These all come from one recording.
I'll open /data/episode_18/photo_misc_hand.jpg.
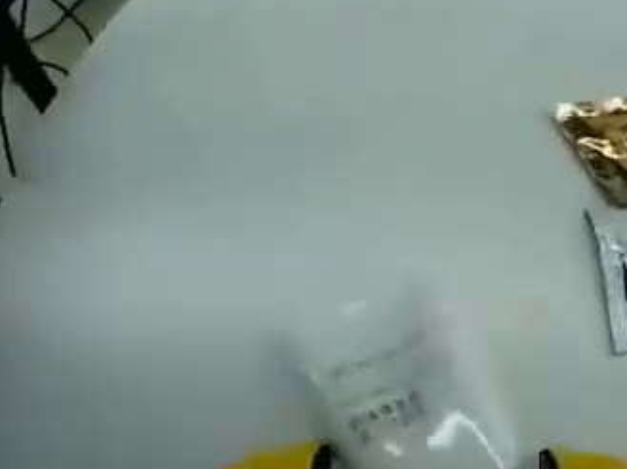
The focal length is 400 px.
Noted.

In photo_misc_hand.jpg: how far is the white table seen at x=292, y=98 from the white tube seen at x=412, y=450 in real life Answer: 174 millimeters
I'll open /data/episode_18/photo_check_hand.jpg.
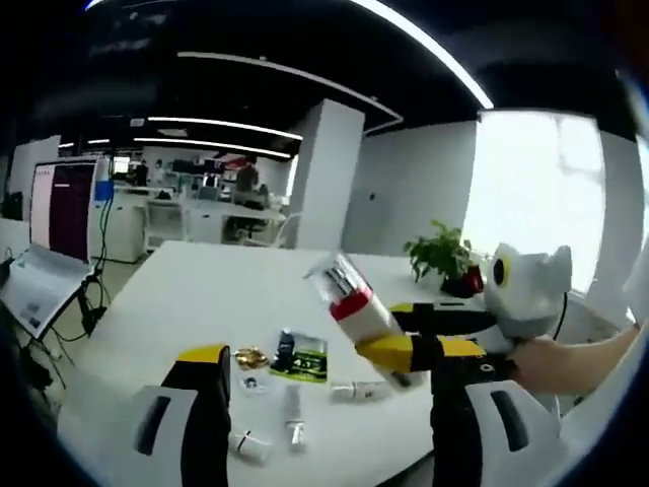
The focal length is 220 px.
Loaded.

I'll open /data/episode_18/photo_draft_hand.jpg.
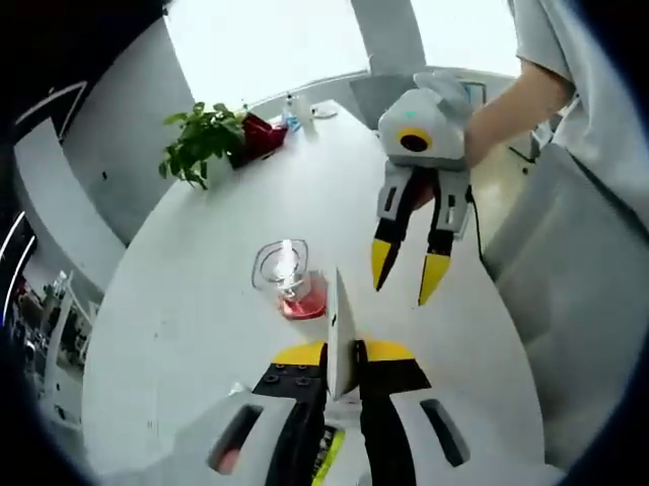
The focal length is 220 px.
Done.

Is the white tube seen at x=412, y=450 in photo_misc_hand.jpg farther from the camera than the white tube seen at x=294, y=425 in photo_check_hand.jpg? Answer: nope
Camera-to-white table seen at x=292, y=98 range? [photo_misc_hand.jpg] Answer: 207 millimeters
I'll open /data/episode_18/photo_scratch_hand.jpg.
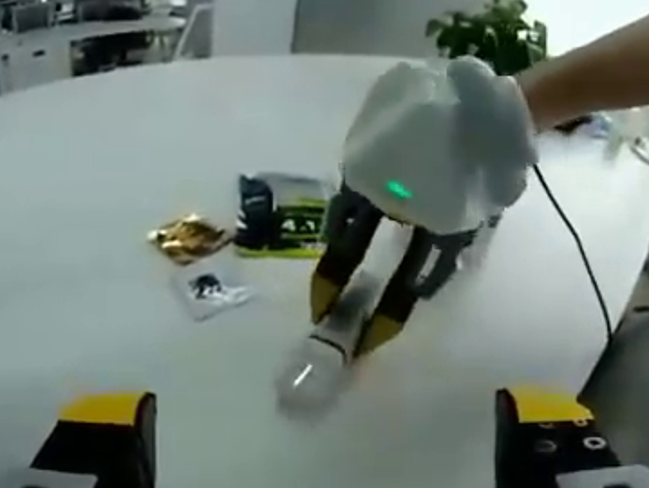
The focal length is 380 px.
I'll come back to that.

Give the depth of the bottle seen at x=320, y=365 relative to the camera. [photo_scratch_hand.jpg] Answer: 250 millimeters
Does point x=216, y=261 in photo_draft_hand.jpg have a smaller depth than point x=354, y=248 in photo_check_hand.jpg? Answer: yep
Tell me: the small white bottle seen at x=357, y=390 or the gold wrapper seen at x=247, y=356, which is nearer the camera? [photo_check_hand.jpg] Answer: the small white bottle
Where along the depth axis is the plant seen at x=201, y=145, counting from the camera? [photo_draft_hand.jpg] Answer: 590 millimeters
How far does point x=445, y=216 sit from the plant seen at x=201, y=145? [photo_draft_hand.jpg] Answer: 751 millimeters
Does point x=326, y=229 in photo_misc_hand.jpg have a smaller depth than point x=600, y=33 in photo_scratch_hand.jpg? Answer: yep
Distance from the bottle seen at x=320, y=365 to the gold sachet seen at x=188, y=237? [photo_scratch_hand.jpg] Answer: 190 millimeters
